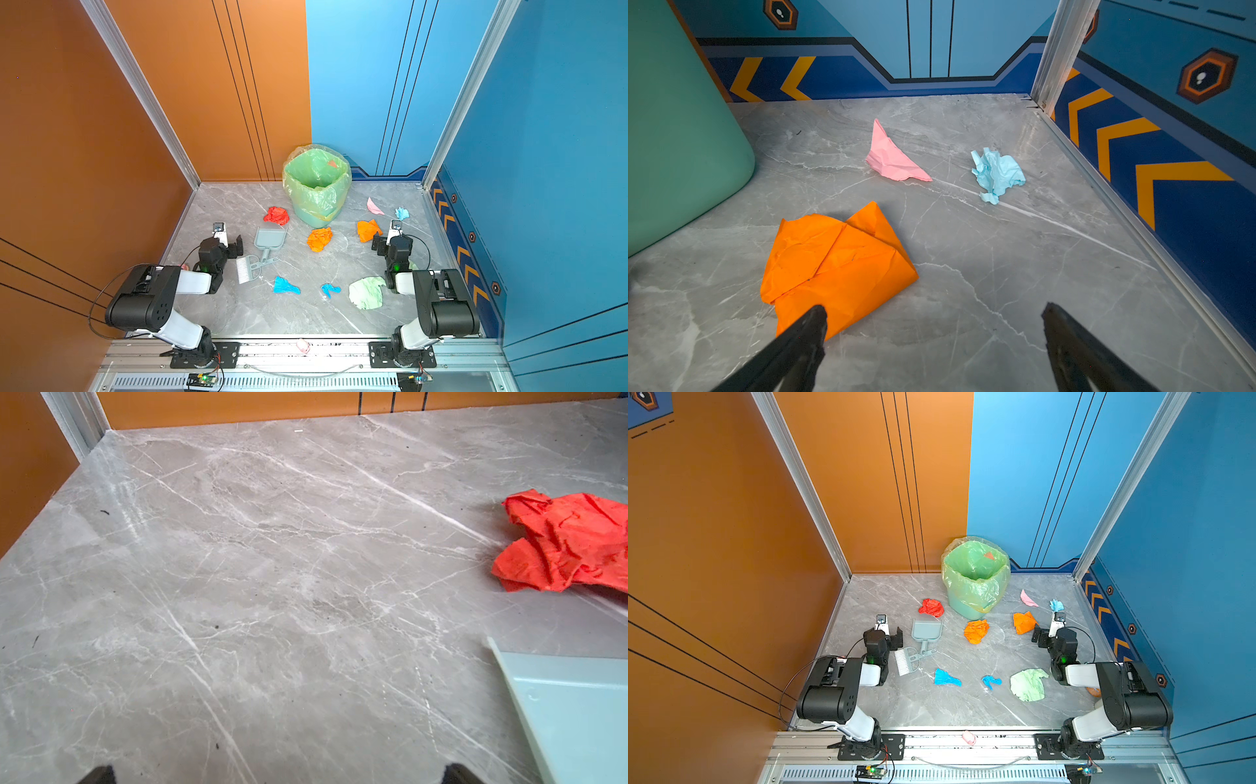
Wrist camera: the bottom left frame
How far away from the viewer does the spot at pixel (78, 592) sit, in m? 0.227 meters.
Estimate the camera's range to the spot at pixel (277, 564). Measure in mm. 239 millimeters.
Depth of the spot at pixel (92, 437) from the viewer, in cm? 40.0 centimeters.
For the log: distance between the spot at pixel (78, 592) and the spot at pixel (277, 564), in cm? 14.5 centimeters.
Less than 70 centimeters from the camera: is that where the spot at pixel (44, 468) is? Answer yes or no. Yes.
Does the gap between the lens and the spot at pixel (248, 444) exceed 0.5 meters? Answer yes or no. No.
